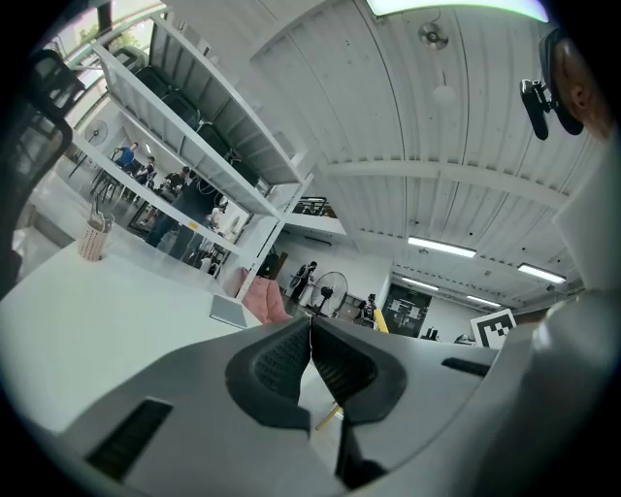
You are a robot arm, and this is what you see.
Distance of point (219, 275) from camera < 2 ft?
(a) Yes (b) No
=> b
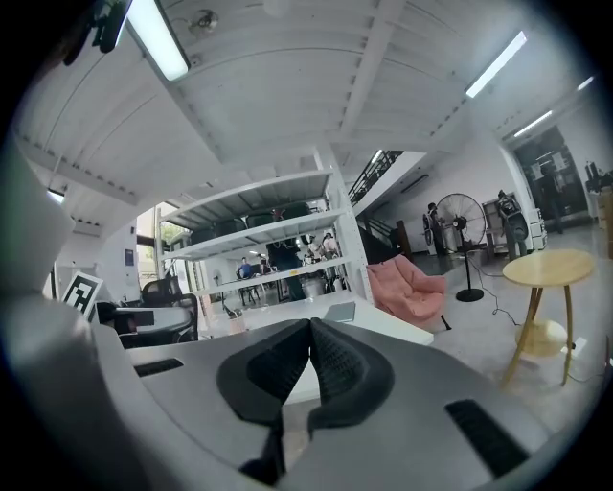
Distance of point (290, 285) from camera < 3 ft?
(a) No (b) Yes
=> a
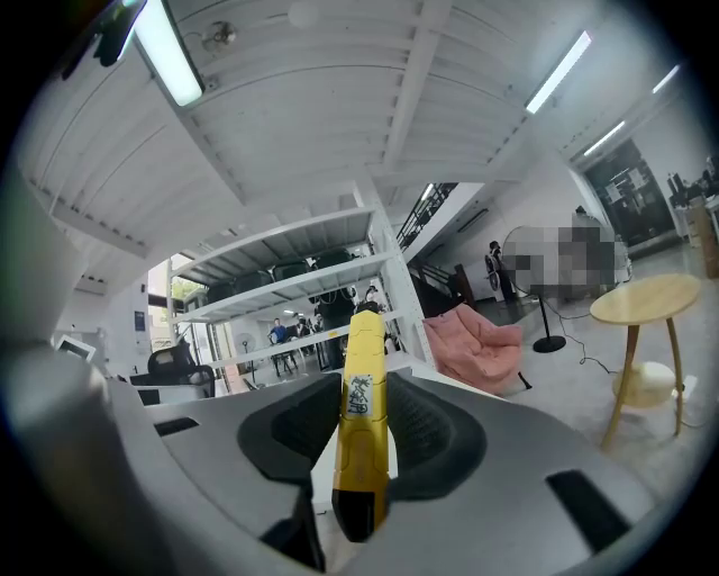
Distance of point (328, 222) from camera < 8.8 ft?
(a) Yes (b) No
=> a
